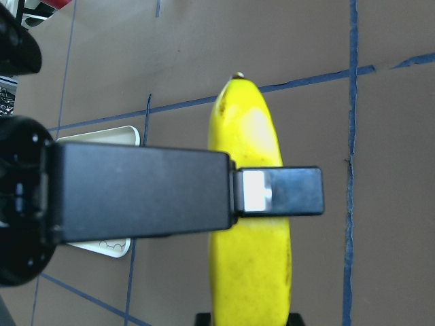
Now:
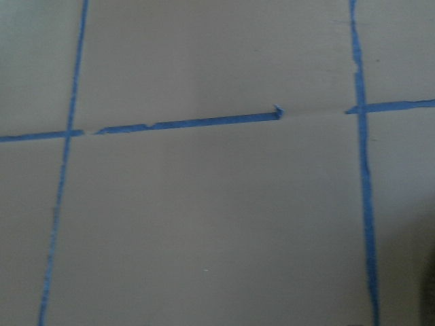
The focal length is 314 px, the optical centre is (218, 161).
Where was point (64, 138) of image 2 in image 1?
[348, 78]
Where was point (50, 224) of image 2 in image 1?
[342, 178]
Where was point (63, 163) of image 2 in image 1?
[351, 107]
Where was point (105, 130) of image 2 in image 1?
[413, 61]
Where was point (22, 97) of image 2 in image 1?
[284, 40]
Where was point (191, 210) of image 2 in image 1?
out of view
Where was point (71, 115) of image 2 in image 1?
[355, 49]
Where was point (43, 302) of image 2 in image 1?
[343, 265]
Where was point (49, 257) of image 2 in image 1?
[346, 214]
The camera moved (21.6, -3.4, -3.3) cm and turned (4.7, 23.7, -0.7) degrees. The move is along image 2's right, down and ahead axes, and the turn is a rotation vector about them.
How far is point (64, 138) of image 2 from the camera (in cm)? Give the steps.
Same point in image 1: (348, 78)
Lens distortion: small
With the camera's turn undone = (348, 78) rotated by (-4.7, -23.7, 0.7) degrees = (211, 111)
Disparity in x = 211 - 64 = 147 px
Pixels from centre = 211 - 218 = -7 px
Depth = (focal length * move right - pixels from centre * move ahead) / disparity = (314 * 21.6 - (-7) * (-3.3)) / 147 = (6782.4 - 23.1) / 147 = 6759.3 / 147 = 46.0 cm
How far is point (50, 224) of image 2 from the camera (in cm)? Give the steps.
Same point in image 1: (342, 178)
Lens distortion: small
With the camera's turn undone = (342, 178) rotated by (-4.7, -23.7, 0.7) degrees = (206, 203)
Disparity in x = 206 - 50 = 156 px
Pixels from centre = 206 - 218 = -12 px
Depth = (focal length * move right - pixels from centre * move ahead) / disparity = (314 * 21.6 - (-12) * (-3.3)) / 156 = (6782.4 - 39.6) / 156 = 6742.8 / 156 = 43.2 cm
